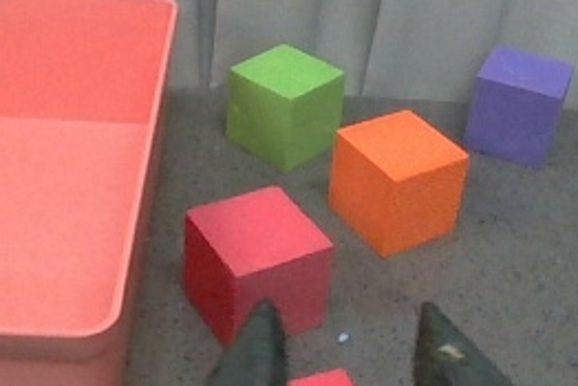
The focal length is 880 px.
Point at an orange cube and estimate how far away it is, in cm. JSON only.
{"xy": [400, 173], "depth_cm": 53.7}
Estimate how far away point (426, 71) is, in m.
0.720
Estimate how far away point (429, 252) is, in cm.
57.0
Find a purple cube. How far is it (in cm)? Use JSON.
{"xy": [517, 100], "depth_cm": 64.1}
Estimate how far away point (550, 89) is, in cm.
63.4
